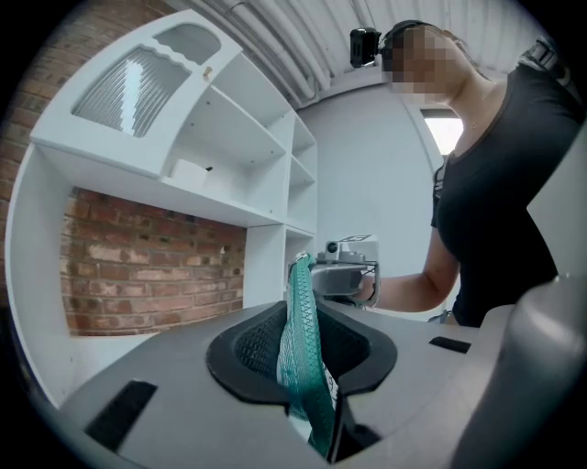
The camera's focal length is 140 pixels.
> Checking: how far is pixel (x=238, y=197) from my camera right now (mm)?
620 millimeters.
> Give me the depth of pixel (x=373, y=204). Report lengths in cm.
Around 82.2 centimeters.
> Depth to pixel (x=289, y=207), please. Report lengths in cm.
It's about 86.6 centimeters away.
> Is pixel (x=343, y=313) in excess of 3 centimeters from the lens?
yes
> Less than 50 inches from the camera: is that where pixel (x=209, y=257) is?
yes
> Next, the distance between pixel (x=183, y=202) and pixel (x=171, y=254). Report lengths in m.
approx 0.258 meters
